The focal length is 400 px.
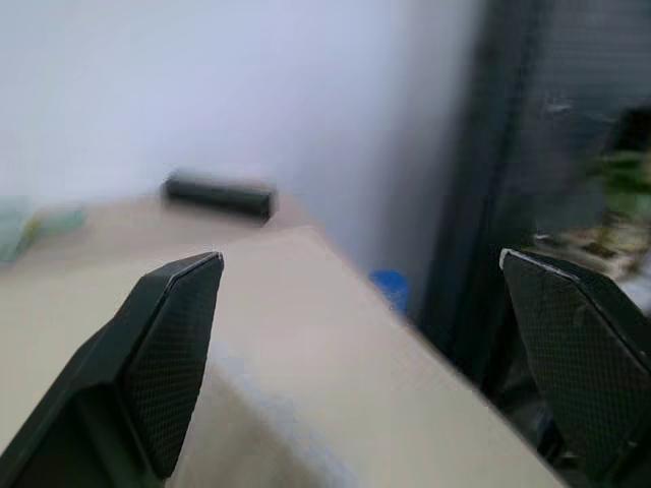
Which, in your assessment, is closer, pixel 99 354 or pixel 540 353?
pixel 99 354

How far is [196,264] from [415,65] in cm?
84.4

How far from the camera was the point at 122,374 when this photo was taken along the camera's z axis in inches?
2.27

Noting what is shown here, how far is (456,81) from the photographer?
87.1 cm

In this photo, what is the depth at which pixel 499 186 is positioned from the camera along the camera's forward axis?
82.9cm

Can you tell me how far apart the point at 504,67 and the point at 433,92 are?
0.141 metres

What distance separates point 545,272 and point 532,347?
0.66 inches

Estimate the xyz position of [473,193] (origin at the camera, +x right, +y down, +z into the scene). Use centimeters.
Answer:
(33.8, -11.1, 88.1)

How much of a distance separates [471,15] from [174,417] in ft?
3.206

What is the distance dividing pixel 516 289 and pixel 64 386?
0.300ft

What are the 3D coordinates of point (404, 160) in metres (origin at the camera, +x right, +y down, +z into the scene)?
(0.187, -0.188, 0.894)

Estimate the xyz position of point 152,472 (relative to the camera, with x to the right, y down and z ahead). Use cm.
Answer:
(-2.8, 3.8, 6.7)

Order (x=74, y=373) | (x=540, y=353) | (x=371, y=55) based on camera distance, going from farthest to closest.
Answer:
(x=371, y=55), (x=540, y=353), (x=74, y=373)

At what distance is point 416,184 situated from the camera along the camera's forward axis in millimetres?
945

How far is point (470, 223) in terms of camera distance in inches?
35.07

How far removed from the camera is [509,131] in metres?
0.795

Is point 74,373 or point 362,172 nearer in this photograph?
point 74,373

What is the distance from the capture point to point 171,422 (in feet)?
0.229

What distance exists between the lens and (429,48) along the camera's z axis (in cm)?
81.5

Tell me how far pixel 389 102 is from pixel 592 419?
0.819 metres

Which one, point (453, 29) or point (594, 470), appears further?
point (453, 29)

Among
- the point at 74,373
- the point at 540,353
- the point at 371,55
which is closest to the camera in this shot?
the point at 74,373

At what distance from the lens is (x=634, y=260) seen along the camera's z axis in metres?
0.804
